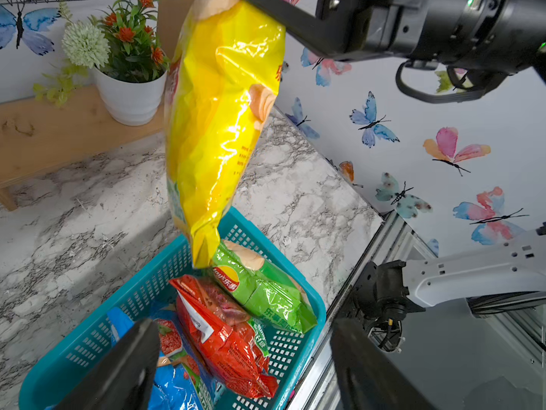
Lining my fingers up with the yellow bag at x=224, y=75 takes a sideways move of 1.3 cm left.
To bring the fingertips to the white flower pot at x=130, y=99, the gripper must move 19.4 cm left, 1.3 cm up and 39.2 cm forward.
The remaining forward travel before the fingers are even with the yellow bag is 11.6 cm.
